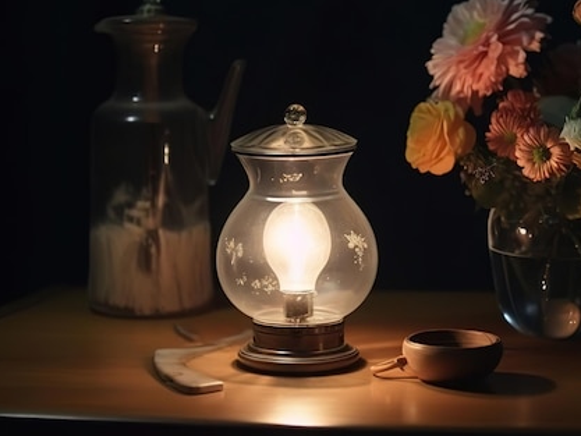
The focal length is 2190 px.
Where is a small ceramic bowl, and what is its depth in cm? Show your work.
Position in the image: (447, 355)
Edges: (374, 367), (502, 351)
Size in pixels = √((502 − 374)² + (367 − 351)²) = 129 px
Physical size ≈ 11.2 cm
Distance = focal length × physical size / size in pixels = 2190 × 11.2 / 129 = 190.1 cm
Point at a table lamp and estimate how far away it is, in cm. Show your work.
Position in the image: (297, 250)
Edges: (294, 105), (297, 372)
Size in pixels = √((297 − 294)² + (372 − 105)²) = 267 px
Physical size ≈ 24.7 cm
Distance = focal length × physical size / size in pixels = 2190 × 24.7 / 267 = 202.6 cm
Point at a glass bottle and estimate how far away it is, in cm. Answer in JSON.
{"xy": [152, 172], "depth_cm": 219.7}
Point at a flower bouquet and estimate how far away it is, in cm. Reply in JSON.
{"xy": [573, 142], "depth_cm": 199.5}
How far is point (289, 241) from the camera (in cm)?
200.1
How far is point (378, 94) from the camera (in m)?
2.445
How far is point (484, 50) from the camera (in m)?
2.042
